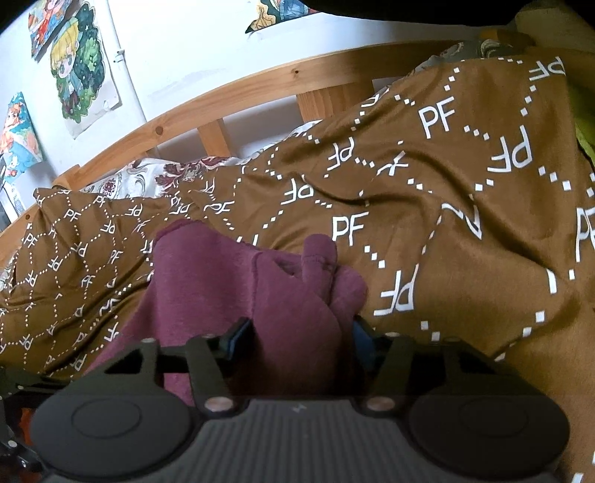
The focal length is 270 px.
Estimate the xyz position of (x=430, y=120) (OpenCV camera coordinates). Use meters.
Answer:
(0.101, -0.106, 0.176)

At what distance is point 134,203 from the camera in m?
0.436

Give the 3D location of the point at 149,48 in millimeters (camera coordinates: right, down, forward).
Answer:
(-324, -451, 392)

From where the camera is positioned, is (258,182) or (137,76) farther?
(137,76)

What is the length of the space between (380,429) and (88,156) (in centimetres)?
89.7

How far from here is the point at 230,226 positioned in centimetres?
26.8

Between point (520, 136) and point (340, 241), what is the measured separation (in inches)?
5.78

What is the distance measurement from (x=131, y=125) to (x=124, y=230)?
1.052 feet

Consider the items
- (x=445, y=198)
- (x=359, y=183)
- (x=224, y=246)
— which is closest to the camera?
(x=445, y=198)

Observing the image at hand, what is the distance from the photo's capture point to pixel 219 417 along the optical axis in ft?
0.163

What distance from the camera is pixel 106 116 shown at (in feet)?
1.652

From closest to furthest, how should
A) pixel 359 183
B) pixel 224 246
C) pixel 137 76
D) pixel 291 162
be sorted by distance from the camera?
pixel 224 246 < pixel 359 183 < pixel 291 162 < pixel 137 76

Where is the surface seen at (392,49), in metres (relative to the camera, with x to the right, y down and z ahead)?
(0.136, -0.305, 0.299)

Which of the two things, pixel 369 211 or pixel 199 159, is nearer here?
pixel 369 211

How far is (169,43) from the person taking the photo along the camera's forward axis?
38.6cm

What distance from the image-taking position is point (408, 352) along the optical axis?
0.078m

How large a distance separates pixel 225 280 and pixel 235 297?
0.049ft

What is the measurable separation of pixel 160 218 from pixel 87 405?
1.195ft

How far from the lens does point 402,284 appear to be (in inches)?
5.76

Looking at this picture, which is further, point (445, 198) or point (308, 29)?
point (308, 29)

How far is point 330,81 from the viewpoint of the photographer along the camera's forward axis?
35.3 cm

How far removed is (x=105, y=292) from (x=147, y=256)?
0.275 ft

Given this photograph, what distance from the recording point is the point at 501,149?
125 millimetres
